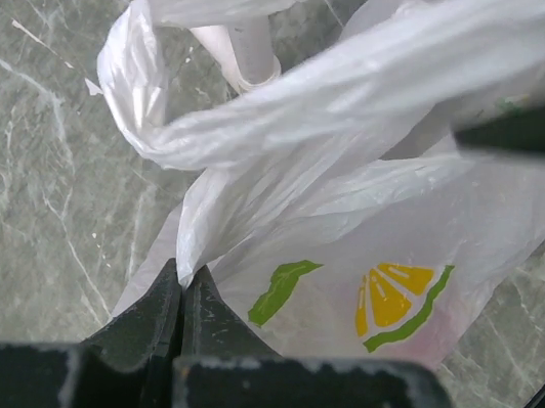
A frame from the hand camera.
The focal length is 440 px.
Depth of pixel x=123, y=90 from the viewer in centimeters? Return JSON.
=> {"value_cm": 11.1}
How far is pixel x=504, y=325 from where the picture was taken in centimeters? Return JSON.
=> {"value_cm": 32.5}
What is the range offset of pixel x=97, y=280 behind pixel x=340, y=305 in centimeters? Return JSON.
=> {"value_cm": 12.6}
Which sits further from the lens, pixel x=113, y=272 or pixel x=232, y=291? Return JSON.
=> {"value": "pixel x=113, y=272"}
